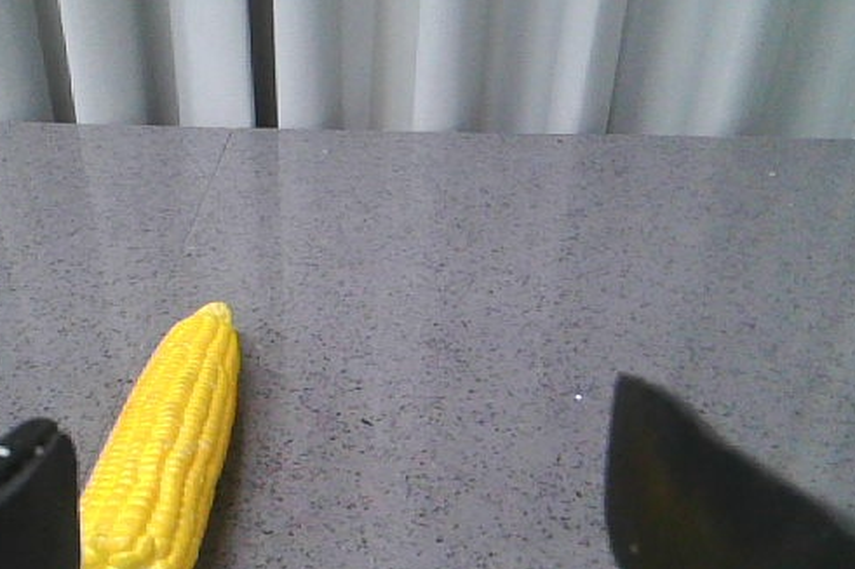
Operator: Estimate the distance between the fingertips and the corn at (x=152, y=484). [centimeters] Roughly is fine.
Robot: ~21 centimetres.
